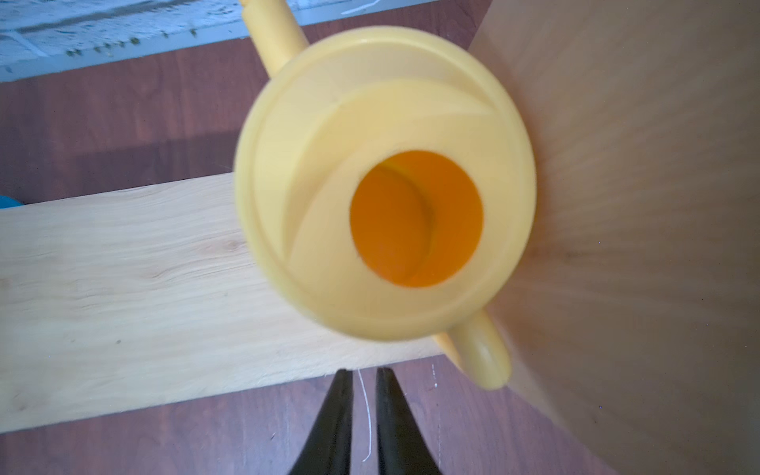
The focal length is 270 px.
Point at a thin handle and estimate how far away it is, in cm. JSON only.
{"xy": [275, 32], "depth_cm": 9.8}
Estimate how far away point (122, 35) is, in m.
0.31
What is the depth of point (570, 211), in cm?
7.7
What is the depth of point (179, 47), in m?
0.32
